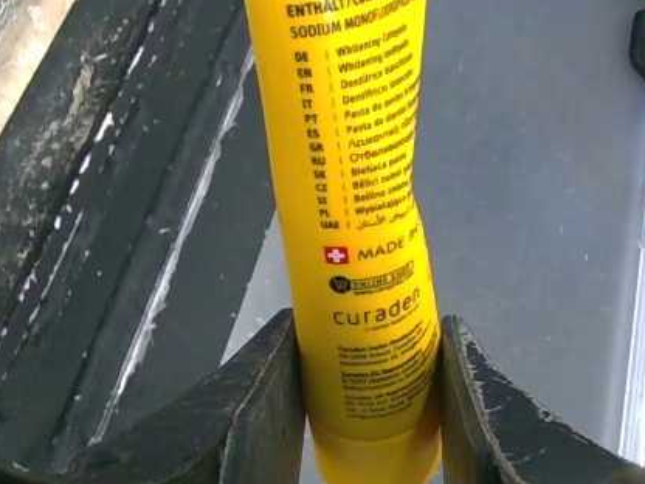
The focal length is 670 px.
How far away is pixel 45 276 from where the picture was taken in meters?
0.355

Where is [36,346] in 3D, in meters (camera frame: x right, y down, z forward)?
(-0.137, 0.050, 0.347)

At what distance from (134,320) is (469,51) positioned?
0.343m

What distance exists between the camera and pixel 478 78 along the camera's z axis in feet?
1.790

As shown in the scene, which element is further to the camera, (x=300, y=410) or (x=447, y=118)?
(x=447, y=118)

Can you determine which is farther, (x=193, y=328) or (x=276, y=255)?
(x=276, y=255)

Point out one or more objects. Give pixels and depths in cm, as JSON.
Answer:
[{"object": "black rail", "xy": [78, 196], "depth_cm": 36.7}, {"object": "yellow toothpaste tube", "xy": [341, 72], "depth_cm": 8.8}]

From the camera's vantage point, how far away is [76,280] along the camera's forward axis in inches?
14.22

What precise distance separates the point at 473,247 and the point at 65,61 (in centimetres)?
31.0

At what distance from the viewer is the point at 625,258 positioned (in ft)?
2.079

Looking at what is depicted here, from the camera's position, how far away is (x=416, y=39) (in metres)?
0.094

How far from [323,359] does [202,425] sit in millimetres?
37

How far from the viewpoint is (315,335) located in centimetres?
11.3

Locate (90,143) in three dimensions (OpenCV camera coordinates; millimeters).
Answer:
(-123, -53, 376)

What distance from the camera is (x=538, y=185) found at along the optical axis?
57.2 centimetres

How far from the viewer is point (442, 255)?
498mm

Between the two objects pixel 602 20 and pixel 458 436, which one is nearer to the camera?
pixel 458 436
